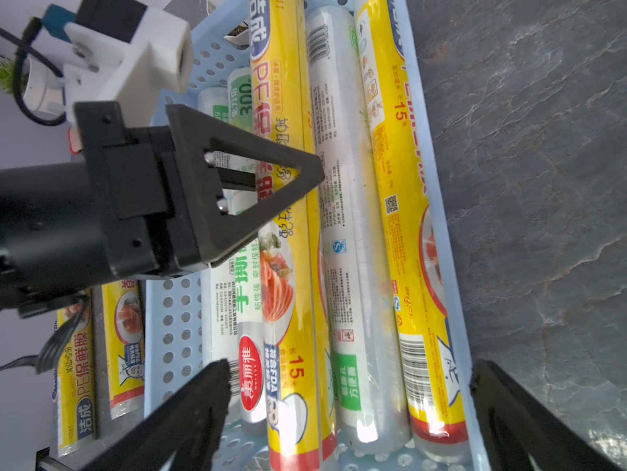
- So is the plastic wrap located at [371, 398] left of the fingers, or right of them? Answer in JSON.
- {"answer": "right"}
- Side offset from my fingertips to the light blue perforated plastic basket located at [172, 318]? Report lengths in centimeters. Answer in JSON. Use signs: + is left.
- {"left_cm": 16}
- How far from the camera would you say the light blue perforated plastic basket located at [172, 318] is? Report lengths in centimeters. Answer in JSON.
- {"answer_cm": 24}
